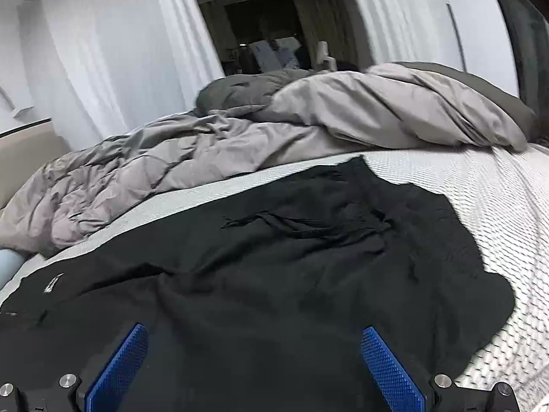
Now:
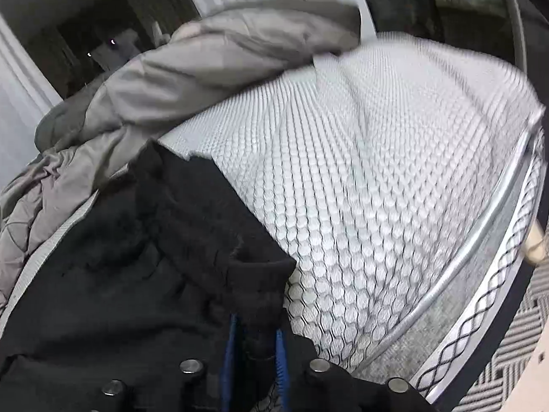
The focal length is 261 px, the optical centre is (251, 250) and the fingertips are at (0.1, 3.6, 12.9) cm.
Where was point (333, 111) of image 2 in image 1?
[517, 204]
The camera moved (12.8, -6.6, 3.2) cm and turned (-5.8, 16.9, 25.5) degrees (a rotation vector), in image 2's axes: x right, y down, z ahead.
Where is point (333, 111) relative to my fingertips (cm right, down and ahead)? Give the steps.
Match in image 1: (517, 204)
Lens distortion: too large to triangulate
Depth ≈ 23.7 cm
Right of the camera ≈ 8.5 cm
Down from the camera ≈ -14.6 cm
From the fingertips = (right, down, depth) − fingertips = (8.5, -14.6, 23.7) − (0.1, 3.6, 12.9) = (8.4, -18.2, 10.8) cm
Between the fingers? no
